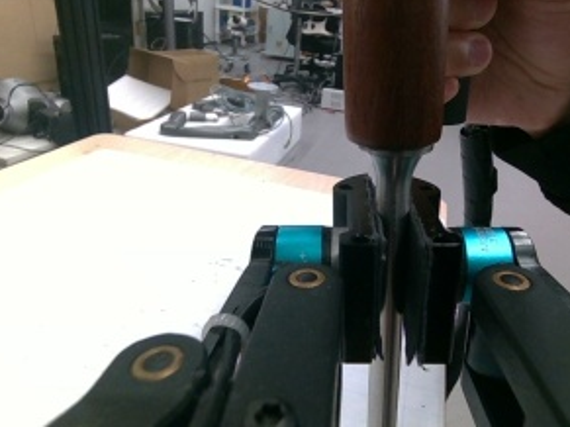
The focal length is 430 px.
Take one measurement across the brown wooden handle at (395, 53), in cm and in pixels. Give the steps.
Physical size: about 1.9 cm
Endpoints: (345, 53), (443, 53)
Size in pixels = 443 - 345 = 98 px
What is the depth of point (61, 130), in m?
2.12
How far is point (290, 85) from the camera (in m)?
3.73
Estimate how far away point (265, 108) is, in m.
2.24
